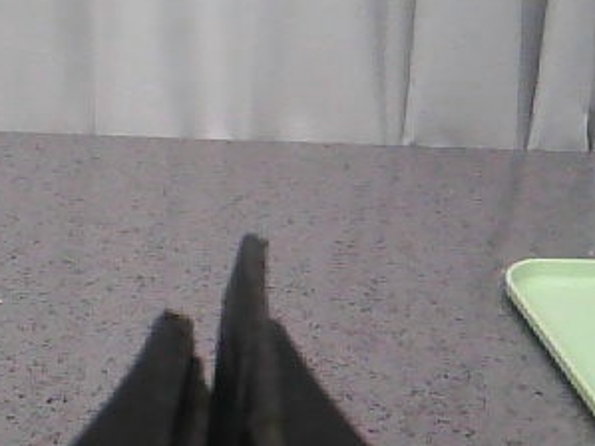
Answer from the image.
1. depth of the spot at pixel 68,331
It's 51.4 cm away.
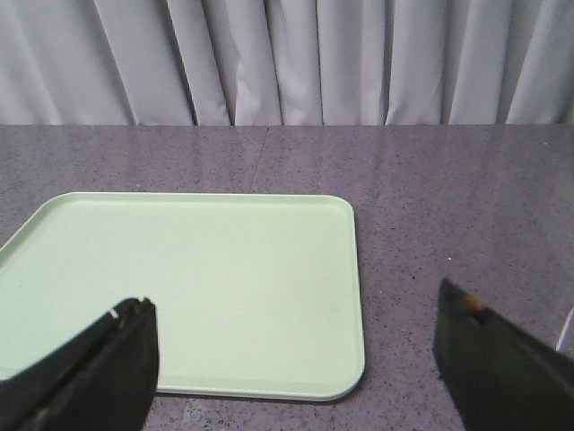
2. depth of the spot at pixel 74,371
It's 7.9 cm away.
